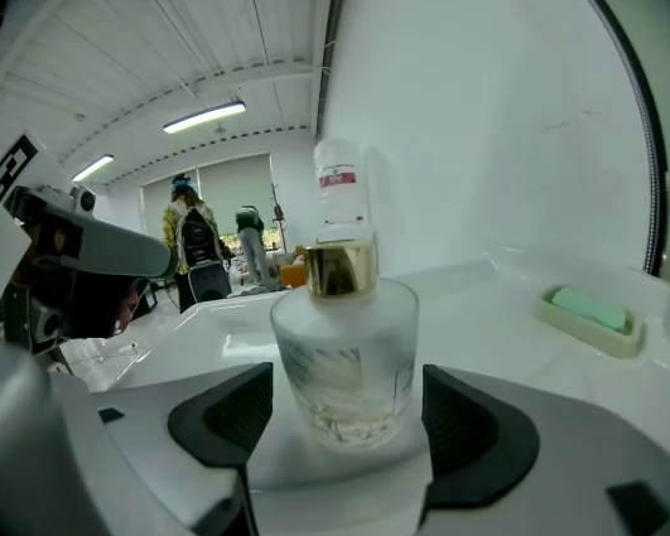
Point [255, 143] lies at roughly 11.6 ft from the camera.
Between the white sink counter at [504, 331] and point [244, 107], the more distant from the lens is point [244, 107].
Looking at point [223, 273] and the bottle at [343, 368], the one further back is point [223, 273].
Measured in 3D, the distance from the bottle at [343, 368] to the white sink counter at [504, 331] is 0.6 ft.
